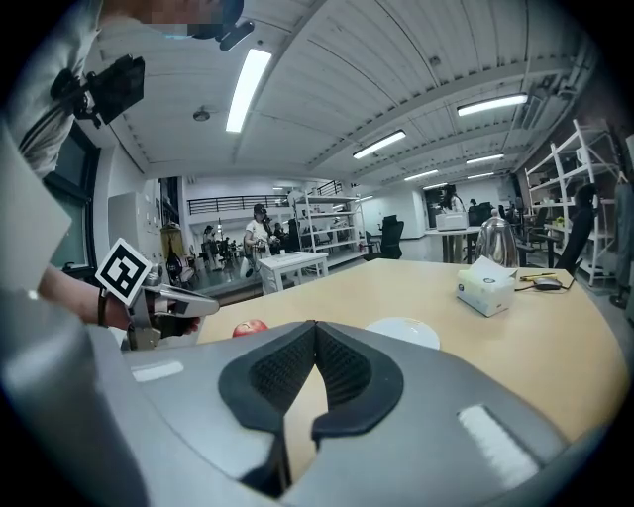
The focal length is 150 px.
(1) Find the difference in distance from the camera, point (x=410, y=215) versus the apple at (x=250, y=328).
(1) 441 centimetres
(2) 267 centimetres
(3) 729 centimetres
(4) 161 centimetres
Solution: 1
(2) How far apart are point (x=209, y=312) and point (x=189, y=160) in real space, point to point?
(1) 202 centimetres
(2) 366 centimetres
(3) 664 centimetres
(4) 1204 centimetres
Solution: 2
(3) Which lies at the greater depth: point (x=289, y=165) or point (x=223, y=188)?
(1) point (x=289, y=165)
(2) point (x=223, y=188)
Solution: 2
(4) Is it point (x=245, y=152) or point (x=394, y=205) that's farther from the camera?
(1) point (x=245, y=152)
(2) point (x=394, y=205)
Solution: 2
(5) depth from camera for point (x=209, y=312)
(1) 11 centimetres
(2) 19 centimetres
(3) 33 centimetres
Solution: 2
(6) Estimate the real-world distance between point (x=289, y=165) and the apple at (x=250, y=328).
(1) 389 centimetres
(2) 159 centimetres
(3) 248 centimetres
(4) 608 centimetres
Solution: 1
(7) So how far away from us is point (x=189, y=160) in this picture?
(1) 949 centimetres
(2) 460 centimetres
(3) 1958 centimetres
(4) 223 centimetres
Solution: 4
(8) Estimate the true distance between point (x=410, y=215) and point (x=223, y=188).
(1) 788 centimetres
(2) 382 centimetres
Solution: 1
